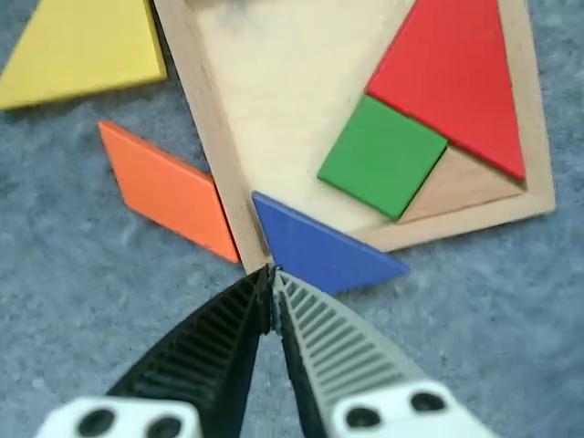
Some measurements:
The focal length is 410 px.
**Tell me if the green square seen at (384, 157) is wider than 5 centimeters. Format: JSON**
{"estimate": false}

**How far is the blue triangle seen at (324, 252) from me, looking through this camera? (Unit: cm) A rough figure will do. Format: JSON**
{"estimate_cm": 16}

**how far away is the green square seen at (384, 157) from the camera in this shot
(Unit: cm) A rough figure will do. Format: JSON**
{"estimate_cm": 15}

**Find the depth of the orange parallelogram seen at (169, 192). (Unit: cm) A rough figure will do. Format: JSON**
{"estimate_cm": 16}

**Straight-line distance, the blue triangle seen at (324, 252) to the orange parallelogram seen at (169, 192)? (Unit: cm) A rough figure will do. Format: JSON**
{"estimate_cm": 6}

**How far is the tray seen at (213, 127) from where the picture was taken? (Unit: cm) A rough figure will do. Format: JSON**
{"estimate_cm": 15}

